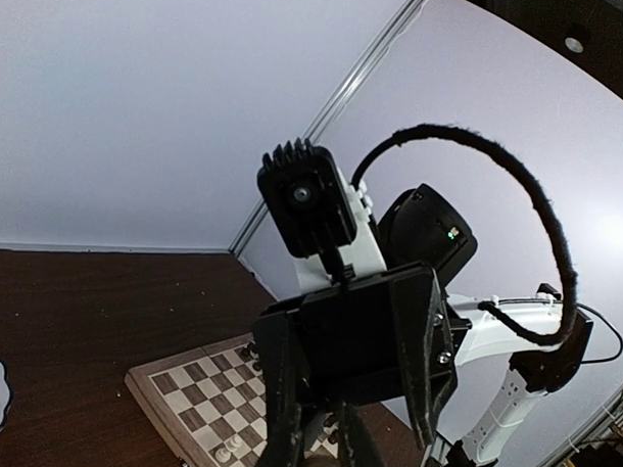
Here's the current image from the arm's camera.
- how far apart point (495, 69) and point (543, 0)
Answer in inches. No need to be exact.
- 77 inches
- i need the depth for point (361, 253)
Answer in inches. No need to be exact.
- 8 inches
- I want to know how far point (204, 364) is from point (361, 253). Answer in inches. No need to be exact.
- 15 inches
